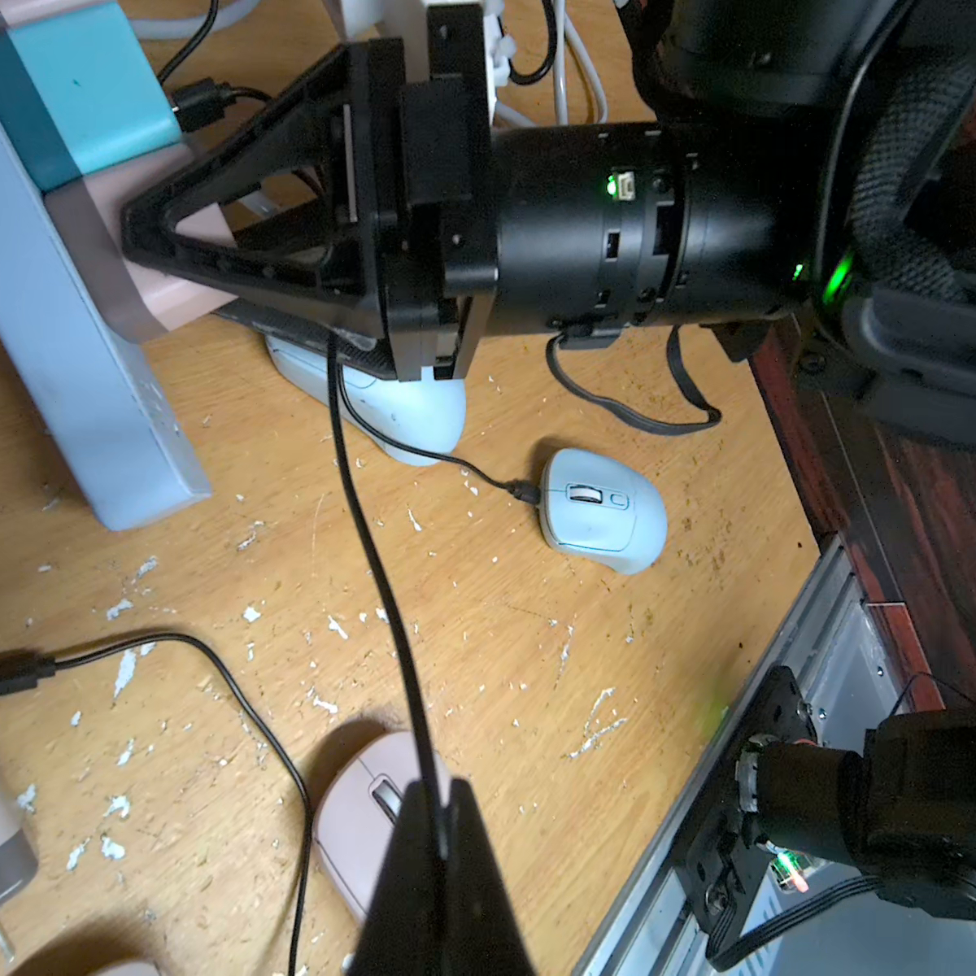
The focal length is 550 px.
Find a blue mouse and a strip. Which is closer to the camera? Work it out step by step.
Blue mouse: pixel (600, 510), depth ≈ 30.9 cm
Strip: pixel (31, 278), depth ≈ 15.3 cm
Depths: 15.3 < 30.9
Closer: strip
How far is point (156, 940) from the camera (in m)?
0.18
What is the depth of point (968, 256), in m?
0.12
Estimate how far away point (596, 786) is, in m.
0.31
